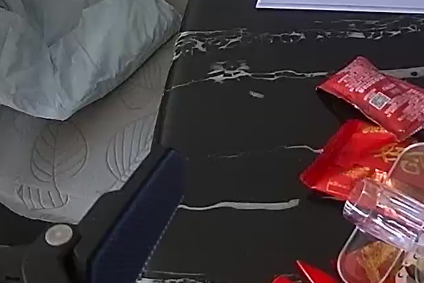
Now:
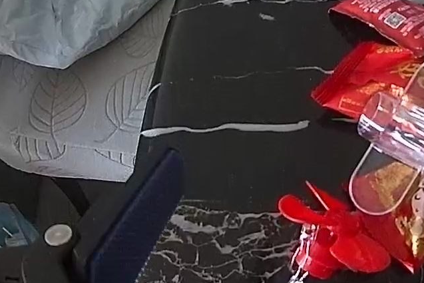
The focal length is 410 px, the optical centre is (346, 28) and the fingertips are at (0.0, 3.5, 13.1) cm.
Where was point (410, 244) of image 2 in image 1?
out of view
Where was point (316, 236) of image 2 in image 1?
out of view
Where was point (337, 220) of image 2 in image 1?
out of view
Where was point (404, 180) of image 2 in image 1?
[388, 256]
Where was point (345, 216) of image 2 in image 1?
out of view
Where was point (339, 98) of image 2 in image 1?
[326, 180]
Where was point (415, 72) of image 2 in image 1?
[397, 157]
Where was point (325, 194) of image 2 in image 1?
[315, 270]
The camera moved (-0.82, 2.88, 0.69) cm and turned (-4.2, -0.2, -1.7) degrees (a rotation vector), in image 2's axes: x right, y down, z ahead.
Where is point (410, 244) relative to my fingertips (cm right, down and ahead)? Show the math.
In image 1: out of view, so can't triangulate
Depth ≈ 15.1 cm
Right of the camera ≈ 2.6 cm
Down from the camera ≈ 8.9 cm
From the fingertips = (right, down, depth) − fingertips = (2.6, 8.9, 15.1) − (0.0, 3.5, 13.1) = (2.6, 5.4, 2.0) cm
Between the fingers? no
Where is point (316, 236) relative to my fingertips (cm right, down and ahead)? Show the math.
In image 1: out of view, so can't triangulate
Depth ≈ 14.5 cm
Right of the camera ≈ -1.2 cm
Down from the camera ≈ 8.1 cm
From the fingertips = (right, down, depth) − fingertips = (-1.2, 8.1, 14.5) − (0.0, 3.5, 13.1) = (-1.2, 4.6, 1.4) cm
Between the fingers? no
